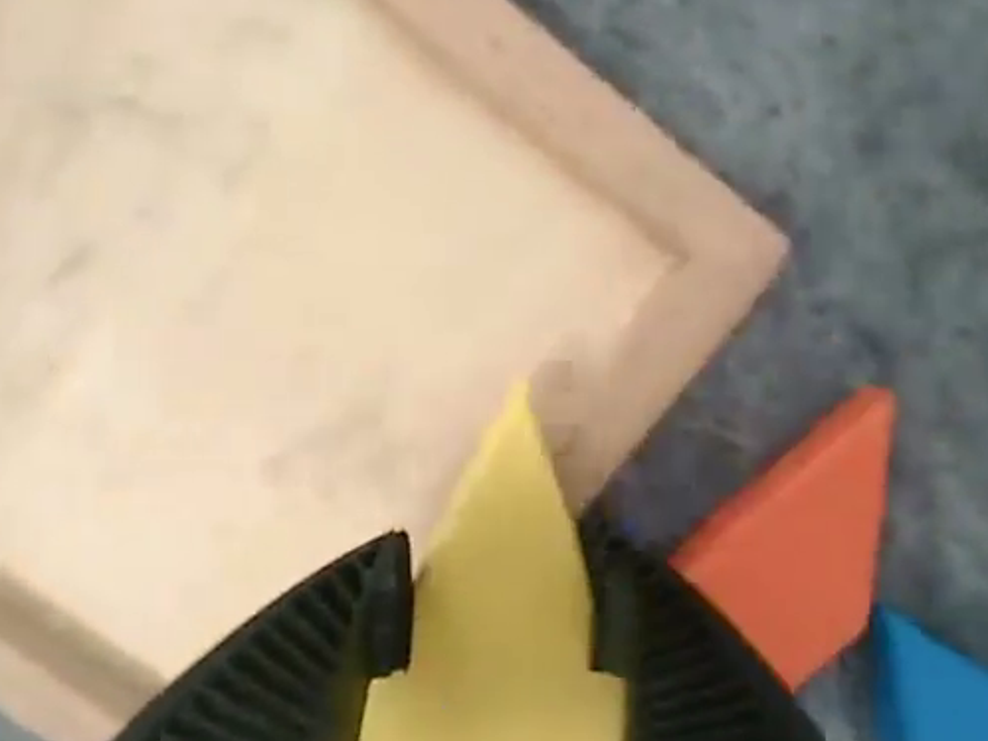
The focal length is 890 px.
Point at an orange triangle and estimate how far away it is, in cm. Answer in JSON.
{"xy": [794, 531], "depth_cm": 12.7}
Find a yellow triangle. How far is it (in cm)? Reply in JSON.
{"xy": [507, 724], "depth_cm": 12.6}
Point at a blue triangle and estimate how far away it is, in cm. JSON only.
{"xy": [943, 724], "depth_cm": 13.4}
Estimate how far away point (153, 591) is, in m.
0.133
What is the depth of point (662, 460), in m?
0.134
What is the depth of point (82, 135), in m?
0.121
